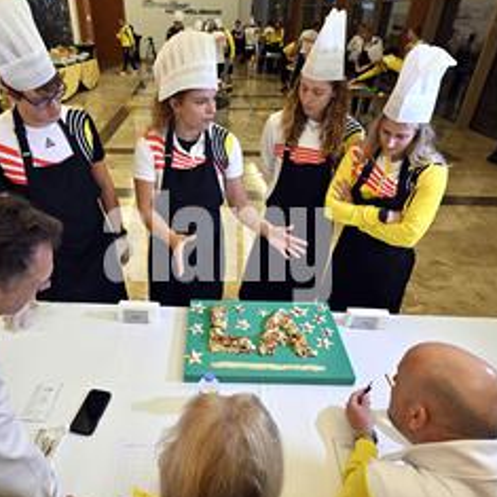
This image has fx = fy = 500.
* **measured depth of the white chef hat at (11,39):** 5.4 feet.
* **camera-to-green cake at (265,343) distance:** 5.2 feet.
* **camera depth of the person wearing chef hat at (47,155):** 5.9 feet.
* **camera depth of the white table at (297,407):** 4.7 feet.
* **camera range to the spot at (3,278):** 3.6 feet.
